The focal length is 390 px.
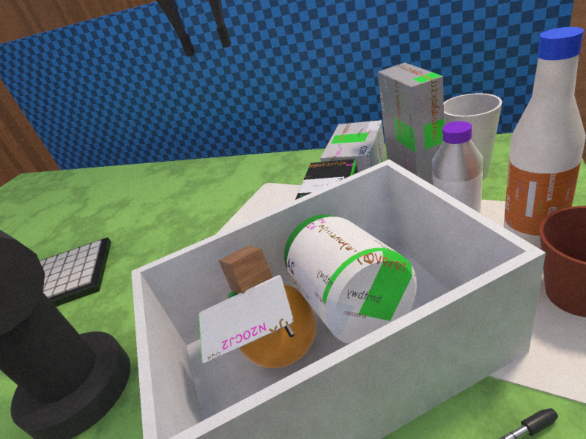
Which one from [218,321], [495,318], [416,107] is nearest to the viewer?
[495,318]

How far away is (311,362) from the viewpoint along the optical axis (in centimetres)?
39.4

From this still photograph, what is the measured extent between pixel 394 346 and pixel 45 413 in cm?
34.7

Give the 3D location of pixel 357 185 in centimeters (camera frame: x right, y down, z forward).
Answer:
(7.1, -3.8, 43.6)

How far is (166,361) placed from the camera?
33.9 cm

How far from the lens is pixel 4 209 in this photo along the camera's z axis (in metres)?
0.932

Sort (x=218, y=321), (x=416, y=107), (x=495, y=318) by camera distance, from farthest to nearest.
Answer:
(x=416, y=107), (x=218, y=321), (x=495, y=318)

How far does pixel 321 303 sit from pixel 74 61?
38.98 inches

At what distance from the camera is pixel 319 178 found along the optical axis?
537 millimetres

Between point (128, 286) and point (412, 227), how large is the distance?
0.408 meters

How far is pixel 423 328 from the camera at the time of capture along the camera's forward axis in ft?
0.891

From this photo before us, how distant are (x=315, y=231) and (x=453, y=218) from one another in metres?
0.127

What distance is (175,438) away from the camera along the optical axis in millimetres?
238

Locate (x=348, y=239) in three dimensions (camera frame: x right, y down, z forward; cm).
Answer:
(4.7, 1.7, 33.2)

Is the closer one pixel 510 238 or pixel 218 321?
pixel 510 238

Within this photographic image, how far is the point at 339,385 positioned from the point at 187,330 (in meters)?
0.231

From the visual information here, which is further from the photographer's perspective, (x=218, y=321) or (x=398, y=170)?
(x=398, y=170)

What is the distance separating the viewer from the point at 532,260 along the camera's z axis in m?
0.283

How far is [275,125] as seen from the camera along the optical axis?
3.042ft

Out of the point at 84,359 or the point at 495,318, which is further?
the point at 84,359

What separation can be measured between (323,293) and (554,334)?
226 mm

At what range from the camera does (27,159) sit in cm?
241.5

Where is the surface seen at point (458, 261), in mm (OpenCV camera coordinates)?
(161, 41, 383)
